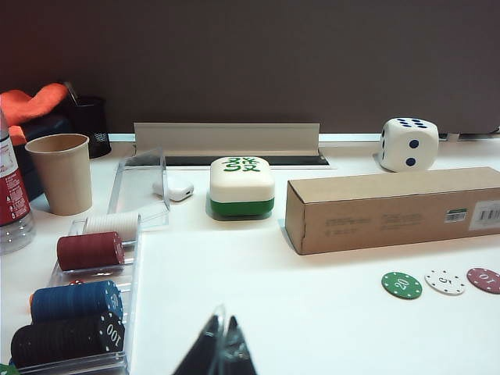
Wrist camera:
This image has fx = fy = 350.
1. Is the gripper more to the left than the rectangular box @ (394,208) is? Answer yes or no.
yes
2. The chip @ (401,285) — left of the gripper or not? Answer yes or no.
no
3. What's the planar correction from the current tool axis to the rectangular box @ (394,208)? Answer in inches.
It's 6.5 inches right and 5.4 inches down in the gripper's frame.
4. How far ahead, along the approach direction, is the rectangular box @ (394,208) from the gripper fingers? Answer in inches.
11.0 inches forward.
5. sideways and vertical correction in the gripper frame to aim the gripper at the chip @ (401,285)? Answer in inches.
Aligning the claw with the chip @ (401,285) in the tool frame takes 6.1 inches right and 7.1 inches down.
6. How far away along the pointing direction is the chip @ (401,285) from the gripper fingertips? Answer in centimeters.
It's 20.5 centimeters.
